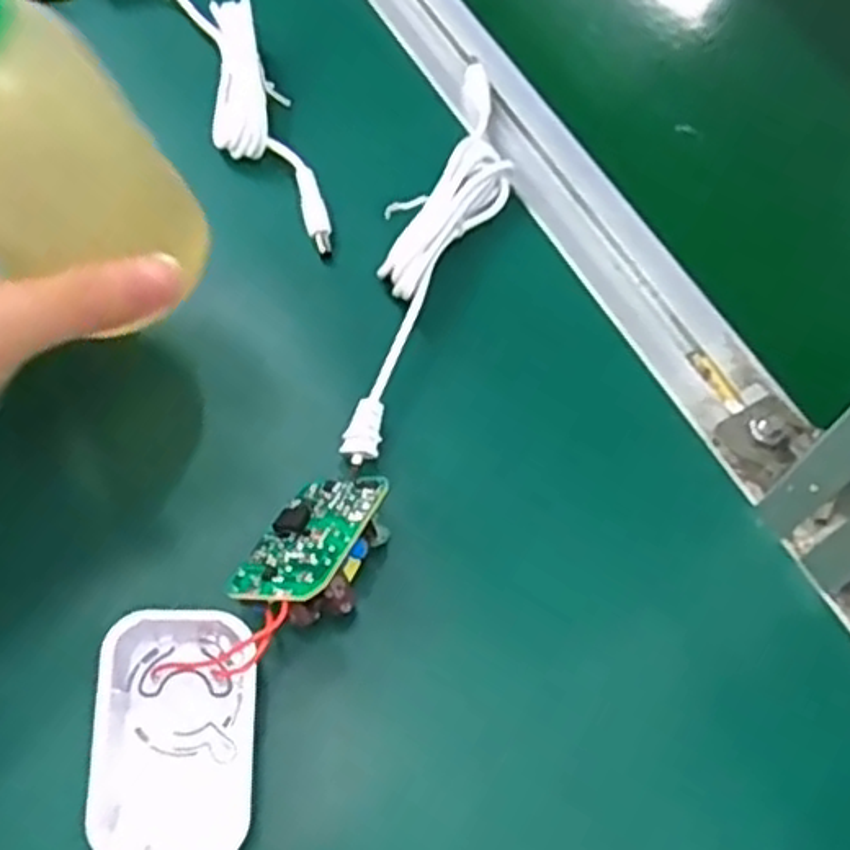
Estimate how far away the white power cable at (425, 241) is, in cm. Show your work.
Opposite edges: (480, 63), (353, 466)
Physical size: about 17.1 cm
Size in pixels = sqrt((480 - 353)^2 + (466 - 63)^2) = 423 px
Focal length: about 960 px
Distance from the camera = focal length * physical size / size in pixels = 960 * 17.1 / 423 = 38.8 cm
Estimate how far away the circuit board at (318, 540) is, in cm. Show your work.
Opposite edges: (229, 596), (387, 479)
Physical size: about 6.6 cm
Size in pixels = sqrt((387 - 229)^2 + (596 - 479)^2) = 197 px
Distance from the camera = focal length * physical size / size in pixels = 960 * 6.6 / 197 = 32.2 cm
